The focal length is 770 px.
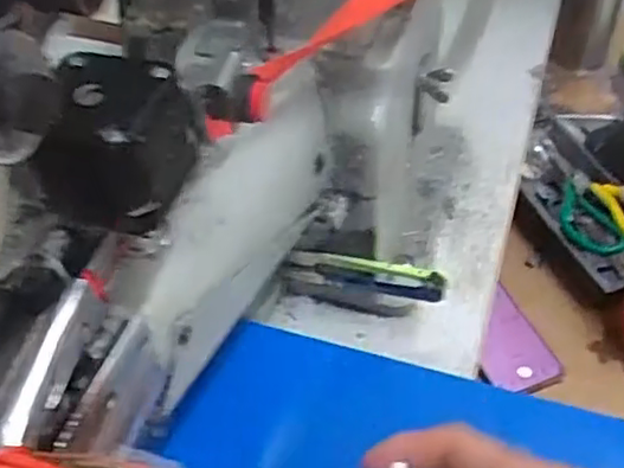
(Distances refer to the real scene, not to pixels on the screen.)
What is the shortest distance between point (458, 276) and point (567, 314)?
0.336m

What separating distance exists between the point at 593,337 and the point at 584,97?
39.1cm

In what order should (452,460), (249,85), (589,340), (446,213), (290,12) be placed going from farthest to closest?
1. (589,340)
2. (446,213)
3. (290,12)
4. (452,460)
5. (249,85)

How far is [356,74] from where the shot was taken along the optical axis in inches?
16.09

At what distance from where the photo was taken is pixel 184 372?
33.7cm

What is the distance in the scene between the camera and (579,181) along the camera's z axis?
884 millimetres

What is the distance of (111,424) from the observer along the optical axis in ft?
0.945

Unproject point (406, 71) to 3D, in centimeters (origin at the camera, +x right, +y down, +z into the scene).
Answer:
(5.7, -9.7, 45.2)

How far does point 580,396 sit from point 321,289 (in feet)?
1.151

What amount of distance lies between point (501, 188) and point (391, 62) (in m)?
0.210

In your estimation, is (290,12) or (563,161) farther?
(563,161)

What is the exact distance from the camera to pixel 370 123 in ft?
1.364

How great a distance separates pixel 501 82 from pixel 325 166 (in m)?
0.314

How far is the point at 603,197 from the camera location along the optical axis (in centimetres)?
85.2

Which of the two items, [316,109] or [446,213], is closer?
[316,109]

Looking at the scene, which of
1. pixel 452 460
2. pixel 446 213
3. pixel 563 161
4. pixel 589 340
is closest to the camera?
pixel 452 460

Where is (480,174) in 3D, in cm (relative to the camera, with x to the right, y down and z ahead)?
(13.2, -4.6, 59.3)

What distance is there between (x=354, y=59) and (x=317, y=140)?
0.048 m

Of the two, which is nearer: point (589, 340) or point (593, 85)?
point (589, 340)

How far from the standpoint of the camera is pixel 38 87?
0.165 metres

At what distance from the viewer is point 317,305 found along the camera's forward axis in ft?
1.706

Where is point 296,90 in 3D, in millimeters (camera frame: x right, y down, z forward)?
(-8, -76, 405)

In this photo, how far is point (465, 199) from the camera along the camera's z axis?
22.59 inches
